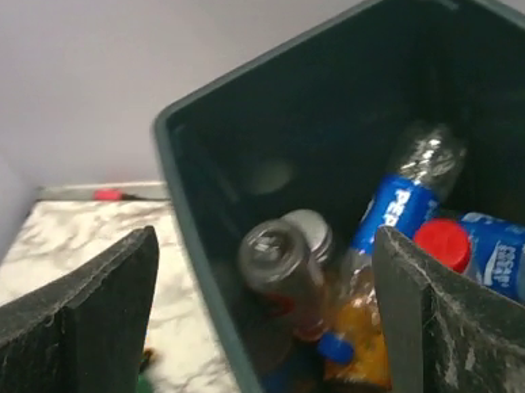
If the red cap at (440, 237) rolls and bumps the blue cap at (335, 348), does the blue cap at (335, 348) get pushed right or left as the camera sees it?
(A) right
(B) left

B

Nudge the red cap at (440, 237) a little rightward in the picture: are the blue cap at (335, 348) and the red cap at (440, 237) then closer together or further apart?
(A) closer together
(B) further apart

B

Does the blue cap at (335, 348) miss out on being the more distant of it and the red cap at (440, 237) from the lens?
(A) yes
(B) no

B

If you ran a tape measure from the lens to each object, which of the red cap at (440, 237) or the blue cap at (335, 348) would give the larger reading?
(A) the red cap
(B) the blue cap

B

